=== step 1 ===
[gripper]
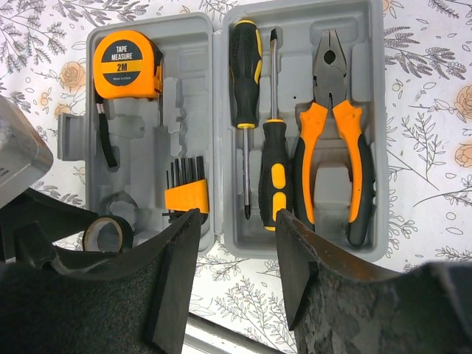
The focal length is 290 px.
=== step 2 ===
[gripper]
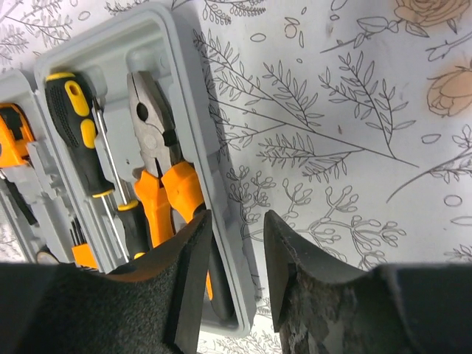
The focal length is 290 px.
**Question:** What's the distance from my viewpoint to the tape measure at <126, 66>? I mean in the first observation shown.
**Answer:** Around 24.8 cm.

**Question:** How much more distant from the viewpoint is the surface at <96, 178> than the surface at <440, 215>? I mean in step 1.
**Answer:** About 4.8 cm.

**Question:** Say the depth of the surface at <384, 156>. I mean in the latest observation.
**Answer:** Approximately 13.4 cm.

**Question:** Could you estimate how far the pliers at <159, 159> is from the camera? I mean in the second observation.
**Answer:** I'd say 16.8 cm.

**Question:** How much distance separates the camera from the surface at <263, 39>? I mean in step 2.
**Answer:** The surface at <263, 39> sits about 14.0 cm away.

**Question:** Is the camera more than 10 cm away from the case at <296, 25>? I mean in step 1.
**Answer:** Yes

